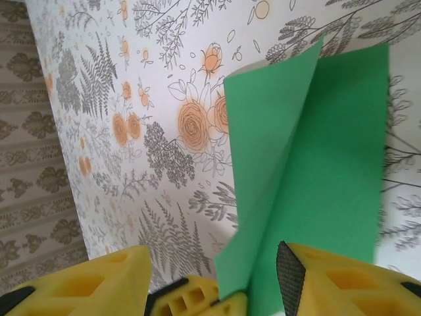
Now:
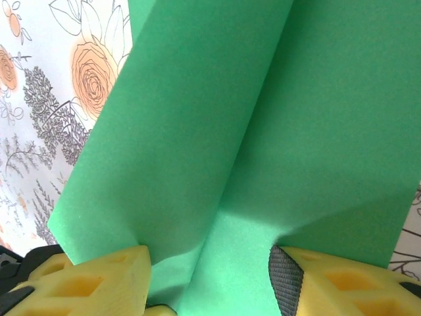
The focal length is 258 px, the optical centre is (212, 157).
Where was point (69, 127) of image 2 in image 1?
[173, 156]
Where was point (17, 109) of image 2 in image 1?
[137, 151]
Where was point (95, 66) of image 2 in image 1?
[193, 116]
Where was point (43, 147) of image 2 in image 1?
[153, 173]
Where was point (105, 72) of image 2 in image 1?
[199, 118]
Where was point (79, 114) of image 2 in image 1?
[181, 146]
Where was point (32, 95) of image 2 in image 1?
[149, 139]
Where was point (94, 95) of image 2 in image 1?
[191, 132]
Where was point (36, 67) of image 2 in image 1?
[155, 122]
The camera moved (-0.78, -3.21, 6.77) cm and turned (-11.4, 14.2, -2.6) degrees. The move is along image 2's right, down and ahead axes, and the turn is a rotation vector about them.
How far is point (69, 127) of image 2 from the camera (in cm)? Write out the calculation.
Same point in image 1: (173, 156)
Lens distortion: small
Without the rotation = (173, 156) rotated by (11.4, -14.2, 2.6) degrees = (103, 98)
Shift in x = 103 − 69 = 34 px
Pixels from centre = 103 − 212 = -109 px
Depth = (focal length × move right − pixels from centre × move ahead) / shift = (258 × (-0.78) − (-109) × 6.77) / 34 = (-201.24 − (-737.93)) / 34 = 536.69 / 34 = 15.8 cm
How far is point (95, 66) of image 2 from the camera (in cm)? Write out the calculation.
Same point in image 1: (193, 116)
Lens distortion: small
Without the rotation = (193, 116) rotated by (11.4, -14.2, 2.6) degrees = (126, 54)
Shift in x = 126 − 95 = 31 px
Pixels from centre = 126 − 212 = -86 px
Depth = (focal length × move right − pixels from centre × move ahead) / shift = (258 × (-0.78) − (-86) × 6.77) / 31 = (-201.24 − (-582.22)) / 31 = 380.98 / 31 = 12.3 cm
